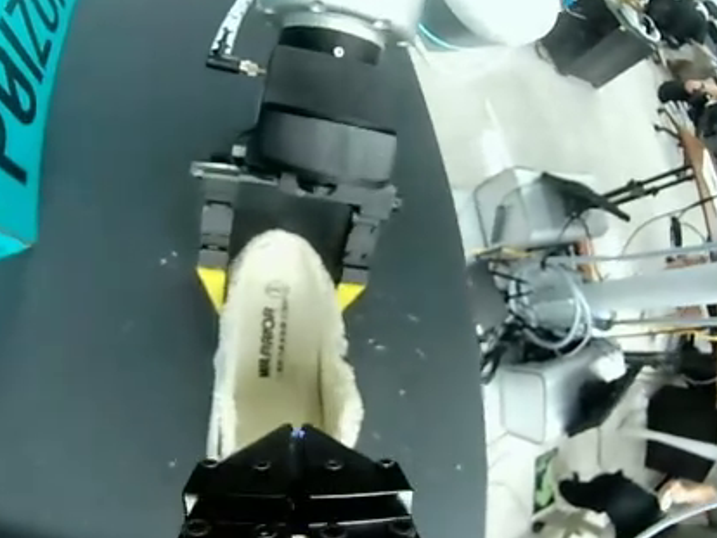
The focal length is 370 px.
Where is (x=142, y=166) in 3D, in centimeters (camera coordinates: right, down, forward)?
(-18.0, -9.3, 26.7)

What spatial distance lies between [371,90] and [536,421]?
1002mm

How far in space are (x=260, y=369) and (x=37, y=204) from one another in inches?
9.85

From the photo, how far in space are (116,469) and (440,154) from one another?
0.427 metres

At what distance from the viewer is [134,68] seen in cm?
27.7

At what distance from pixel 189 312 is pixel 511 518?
1588 millimetres

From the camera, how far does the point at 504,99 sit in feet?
4.994

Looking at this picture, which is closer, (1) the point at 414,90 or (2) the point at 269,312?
(2) the point at 269,312

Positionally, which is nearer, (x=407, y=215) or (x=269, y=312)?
(x=269, y=312)

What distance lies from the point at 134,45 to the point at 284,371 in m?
0.362

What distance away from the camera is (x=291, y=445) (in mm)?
90

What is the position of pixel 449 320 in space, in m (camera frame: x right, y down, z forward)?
(0.086, 0.047, 0.336)

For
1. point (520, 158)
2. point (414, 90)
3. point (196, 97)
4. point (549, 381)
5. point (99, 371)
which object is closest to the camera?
point (99, 371)

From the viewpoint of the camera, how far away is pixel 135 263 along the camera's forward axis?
0.254m

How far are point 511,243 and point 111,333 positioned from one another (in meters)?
0.976

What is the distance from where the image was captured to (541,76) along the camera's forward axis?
1.702 metres

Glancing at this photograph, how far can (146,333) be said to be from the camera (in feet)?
0.813

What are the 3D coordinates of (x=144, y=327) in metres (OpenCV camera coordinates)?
(-0.166, 0.044, 0.248)

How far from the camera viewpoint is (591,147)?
68.65 inches

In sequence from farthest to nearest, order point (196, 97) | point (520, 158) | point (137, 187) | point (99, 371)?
point (520, 158)
point (196, 97)
point (137, 187)
point (99, 371)

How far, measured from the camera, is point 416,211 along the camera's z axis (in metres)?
0.343

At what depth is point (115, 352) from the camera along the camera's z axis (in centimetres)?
23.6
